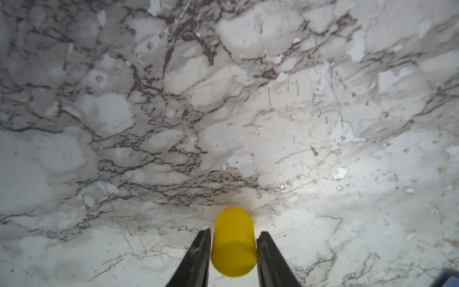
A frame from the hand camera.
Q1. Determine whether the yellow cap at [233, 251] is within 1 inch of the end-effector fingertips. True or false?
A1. true

